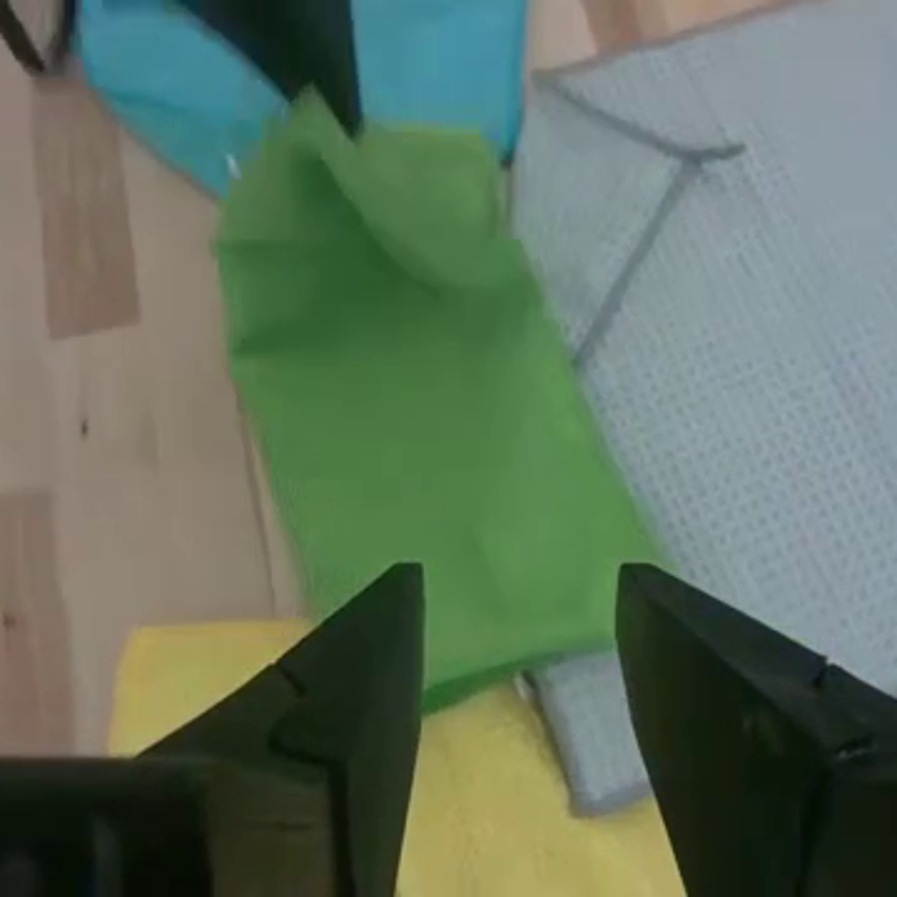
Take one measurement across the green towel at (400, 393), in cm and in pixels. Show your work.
Actual size ~ 14.2 cm
Opposite edges: (261, 450), (555, 331)
Size in pixels = sqrt((555 - 261)**2 + (450 - 331)**2) = 317 px
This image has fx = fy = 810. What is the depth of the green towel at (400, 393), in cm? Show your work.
Distance from the camera = focal length * actual size / size in pixels = 810 * 14.2 / 317 = 36.3 cm
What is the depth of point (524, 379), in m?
0.356
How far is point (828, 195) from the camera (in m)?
0.404
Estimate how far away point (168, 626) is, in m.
0.353
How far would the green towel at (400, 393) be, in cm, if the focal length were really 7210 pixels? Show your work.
Distance from the camera = focal length * actual size / size in pixels = 7210 * 14.2 / 317 = 323.0 cm
